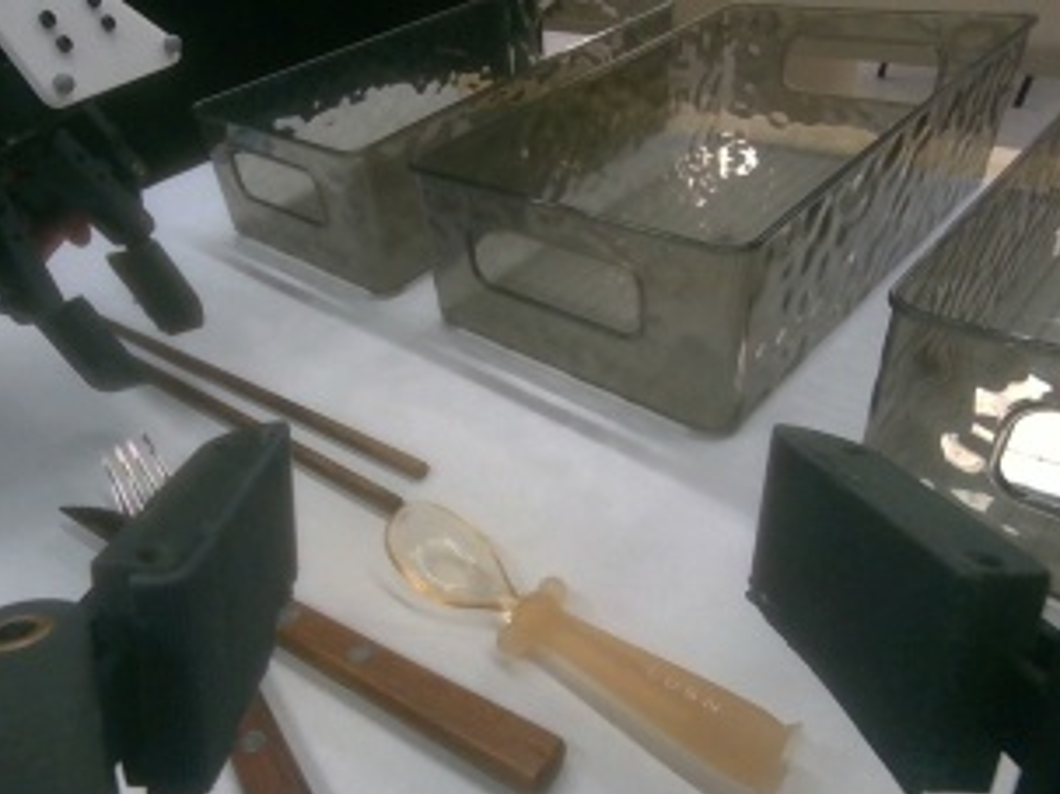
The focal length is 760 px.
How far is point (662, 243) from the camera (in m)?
0.24
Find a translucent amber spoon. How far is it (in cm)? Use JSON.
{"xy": [708, 732], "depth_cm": 18.1}
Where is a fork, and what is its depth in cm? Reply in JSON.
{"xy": [264, 764], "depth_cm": 19.1}
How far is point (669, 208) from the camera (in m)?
0.41
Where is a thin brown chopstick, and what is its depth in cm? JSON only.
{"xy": [351, 438], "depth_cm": 29.8}
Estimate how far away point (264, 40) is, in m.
1.04
